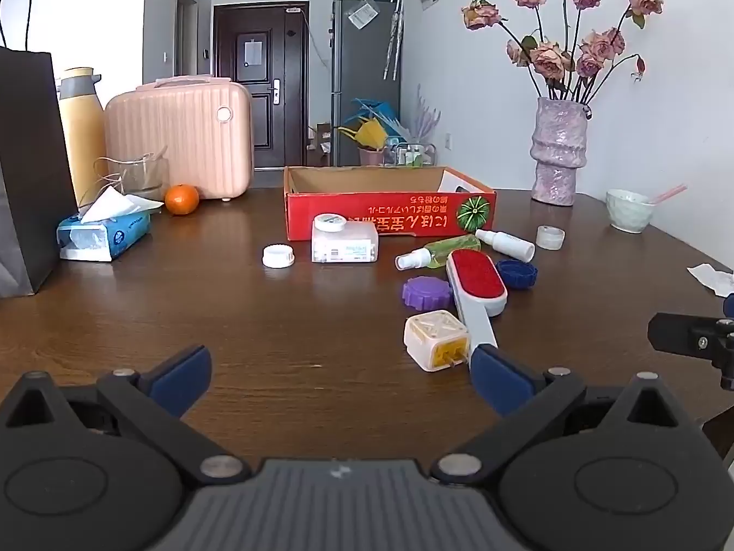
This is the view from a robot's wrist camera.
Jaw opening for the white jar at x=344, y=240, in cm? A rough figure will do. About 5 centimeters.
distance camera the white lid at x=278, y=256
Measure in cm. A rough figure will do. 51 centimeters, roughly.
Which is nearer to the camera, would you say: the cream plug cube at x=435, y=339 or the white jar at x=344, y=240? The cream plug cube, it seems.
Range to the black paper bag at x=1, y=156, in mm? Roughly 345 millimeters from the viewpoint.
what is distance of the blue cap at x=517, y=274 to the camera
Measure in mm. Maybe 473 millimeters.
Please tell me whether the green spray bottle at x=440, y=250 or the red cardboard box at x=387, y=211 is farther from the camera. That would be the red cardboard box.
